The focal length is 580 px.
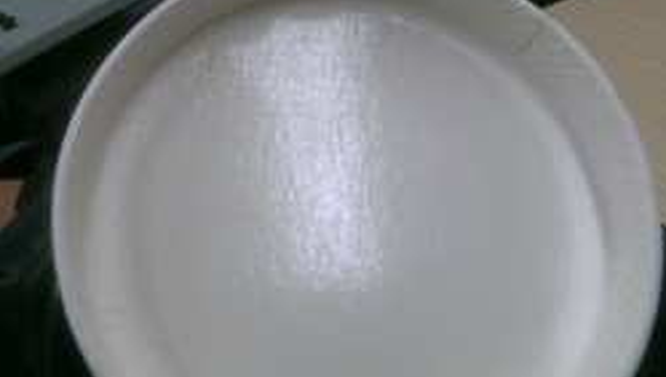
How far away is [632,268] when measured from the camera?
0.077m

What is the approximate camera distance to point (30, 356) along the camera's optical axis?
6.2 centimetres

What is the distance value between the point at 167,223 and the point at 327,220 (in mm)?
22

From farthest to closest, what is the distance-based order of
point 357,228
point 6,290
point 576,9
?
point 576,9 > point 357,228 > point 6,290

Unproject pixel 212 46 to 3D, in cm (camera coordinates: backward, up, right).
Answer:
(-8.5, 2.1, -1.8)

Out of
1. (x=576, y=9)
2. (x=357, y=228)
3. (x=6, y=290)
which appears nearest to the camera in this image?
(x=6, y=290)

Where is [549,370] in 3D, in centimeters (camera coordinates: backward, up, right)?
(-7.6, -2.2, 2.6)

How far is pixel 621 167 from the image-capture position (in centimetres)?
8.3

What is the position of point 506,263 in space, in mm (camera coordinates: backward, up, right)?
(-83, -10, 23)

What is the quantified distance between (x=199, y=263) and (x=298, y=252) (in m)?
0.013

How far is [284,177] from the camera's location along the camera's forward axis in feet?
0.262

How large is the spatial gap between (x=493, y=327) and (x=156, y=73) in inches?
2.25

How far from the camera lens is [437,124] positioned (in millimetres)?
89

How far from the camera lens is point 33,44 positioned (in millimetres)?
154

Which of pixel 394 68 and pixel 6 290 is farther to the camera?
pixel 394 68

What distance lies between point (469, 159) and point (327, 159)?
0.84 inches

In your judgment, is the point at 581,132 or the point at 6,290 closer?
the point at 6,290

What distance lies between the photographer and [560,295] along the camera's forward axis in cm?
8.0

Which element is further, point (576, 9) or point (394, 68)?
point (576, 9)

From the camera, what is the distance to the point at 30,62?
6.23 inches

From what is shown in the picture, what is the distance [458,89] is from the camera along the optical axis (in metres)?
0.091

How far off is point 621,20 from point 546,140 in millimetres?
412

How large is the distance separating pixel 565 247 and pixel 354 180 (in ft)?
0.098
